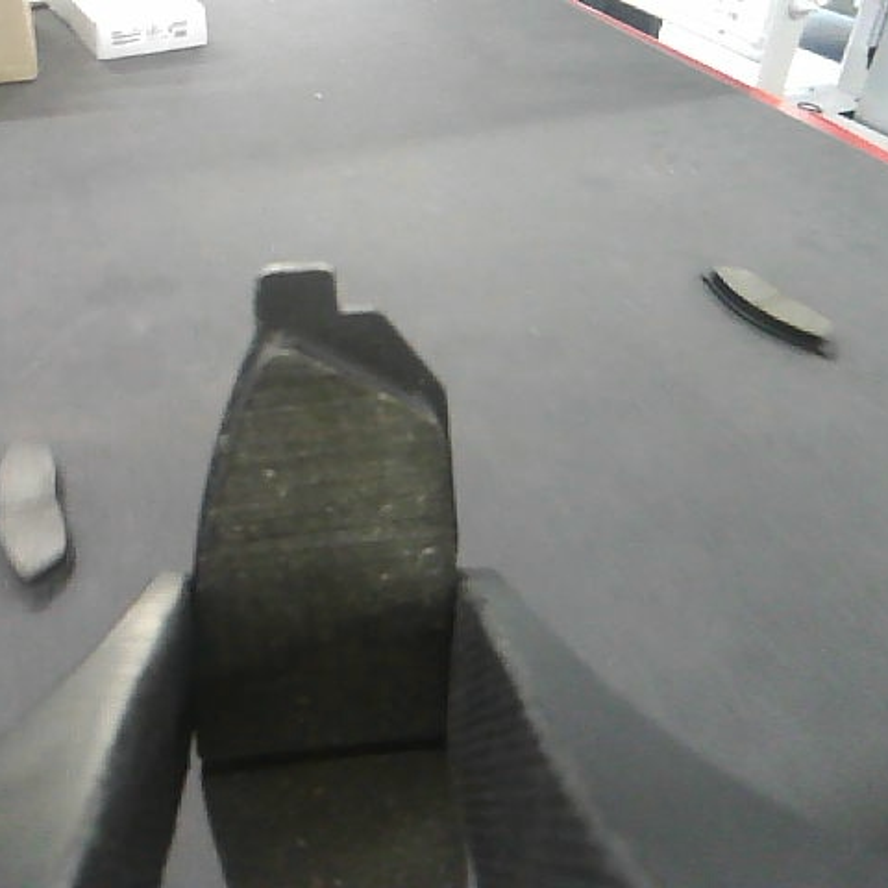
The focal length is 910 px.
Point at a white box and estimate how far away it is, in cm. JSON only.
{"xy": [119, 28], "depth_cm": 110.7}
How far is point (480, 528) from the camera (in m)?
0.50
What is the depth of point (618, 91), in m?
1.04
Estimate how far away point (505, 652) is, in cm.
10.1
